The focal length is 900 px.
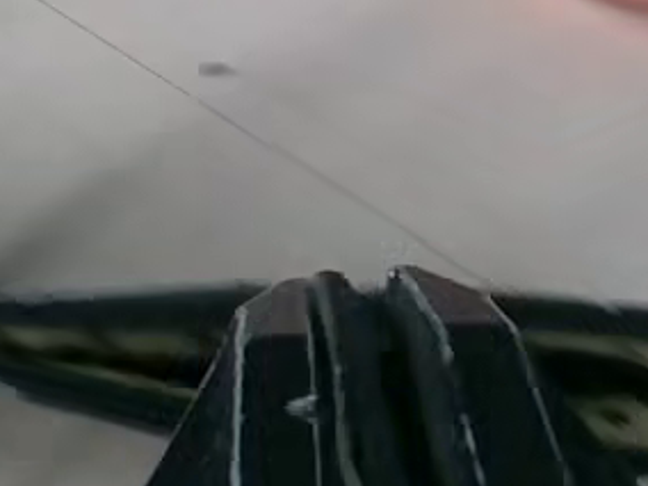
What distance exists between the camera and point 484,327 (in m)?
0.076

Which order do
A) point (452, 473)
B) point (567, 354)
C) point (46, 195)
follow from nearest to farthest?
point (452, 473), point (567, 354), point (46, 195)

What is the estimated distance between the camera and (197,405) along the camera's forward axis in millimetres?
72

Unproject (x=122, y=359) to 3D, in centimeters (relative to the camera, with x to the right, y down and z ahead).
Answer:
(-2.3, 1.3, 10.2)

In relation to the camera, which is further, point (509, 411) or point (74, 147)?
point (74, 147)

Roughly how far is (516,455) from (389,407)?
11 mm

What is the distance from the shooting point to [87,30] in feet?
1.151

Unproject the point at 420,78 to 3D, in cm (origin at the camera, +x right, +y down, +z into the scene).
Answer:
(3.5, -5.9, 32.3)

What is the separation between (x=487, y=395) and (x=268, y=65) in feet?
0.902

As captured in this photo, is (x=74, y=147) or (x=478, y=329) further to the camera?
(x=74, y=147)

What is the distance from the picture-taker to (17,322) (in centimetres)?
10.4

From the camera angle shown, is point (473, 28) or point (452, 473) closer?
point (452, 473)

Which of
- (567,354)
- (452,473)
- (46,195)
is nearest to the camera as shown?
(452,473)

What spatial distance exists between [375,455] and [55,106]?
10.95 inches

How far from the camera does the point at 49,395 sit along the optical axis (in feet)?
0.344

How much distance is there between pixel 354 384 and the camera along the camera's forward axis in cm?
7.1

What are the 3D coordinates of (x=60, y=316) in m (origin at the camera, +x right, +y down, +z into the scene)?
(-0.031, 0.008, 0.103)

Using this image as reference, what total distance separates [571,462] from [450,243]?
0.688 feet

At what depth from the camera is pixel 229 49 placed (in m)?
0.338

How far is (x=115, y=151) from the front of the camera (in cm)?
30.0

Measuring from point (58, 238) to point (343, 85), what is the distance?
0.378ft

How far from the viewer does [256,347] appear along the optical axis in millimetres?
74

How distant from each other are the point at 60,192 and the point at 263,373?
0.230 m
